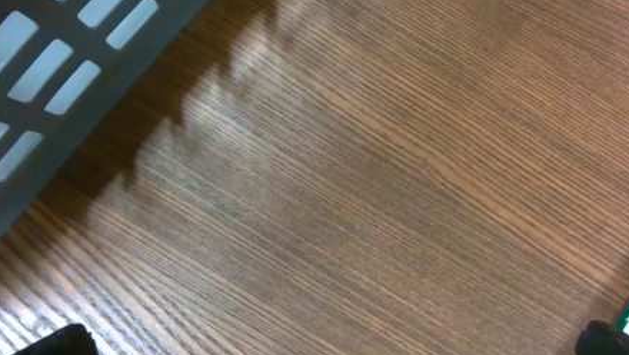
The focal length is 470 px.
Say which is more distant from the camera: the spot at pixel (x=175, y=22) or the spot at pixel (x=36, y=15). Use a full sentence.
Comparing how far the spot at pixel (x=175, y=22) and the spot at pixel (x=36, y=15) are from the camera, the farther is the spot at pixel (x=175, y=22).
Please tell me the depth of the spot at pixel (x=175, y=304) as seen from the camera. Use a full sentence.
The camera is separated from the spot at pixel (x=175, y=304) by 231 millimetres.
What is the depth value of the spot at pixel (x=383, y=26)? Use a full sentence.
The depth of the spot at pixel (x=383, y=26) is 245 millimetres.
Estimate the true distance between the spot at pixel (x=175, y=304) and the spot at pixel (x=320, y=67). Use a full sentence.
A string stretched from the spot at pixel (x=175, y=304) to the spot at pixel (x=320, y=67) would measure 140 millimetres.
Using depth, how far is the spot at pixel (x=36, y=15) from the spot at pixel (x=300, y=294)? Use a full sentence.
The vector from the spot at pixel (x=36, y=15) to the spot at pixel (x=300, y=294) has a length of 156 millimetres.
